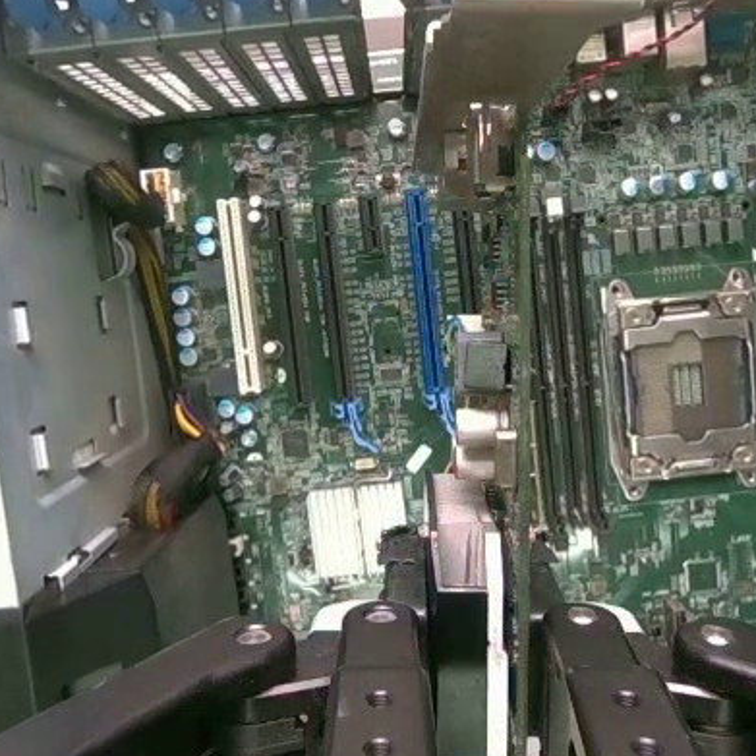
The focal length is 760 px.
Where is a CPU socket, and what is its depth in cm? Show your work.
Pixel: (683, 356)
Endpoints: (676, 298), (695, 475)
Apparent size = √((695 - 676)² + (475 - 298)²) = 178 px
Real size ≈ 8.2 cm
Distance = focal length × real size / apparent size = 760 × 8.2 / 178 = 35.0 cm
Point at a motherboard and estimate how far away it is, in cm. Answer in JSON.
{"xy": [683, 213], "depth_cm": 34.6}
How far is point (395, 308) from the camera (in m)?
0.346
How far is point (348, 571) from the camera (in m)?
0.350
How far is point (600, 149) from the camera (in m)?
0.343
